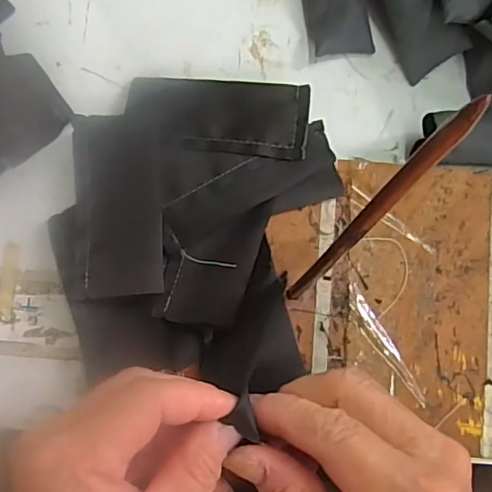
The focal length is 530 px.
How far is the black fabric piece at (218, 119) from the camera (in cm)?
33.4
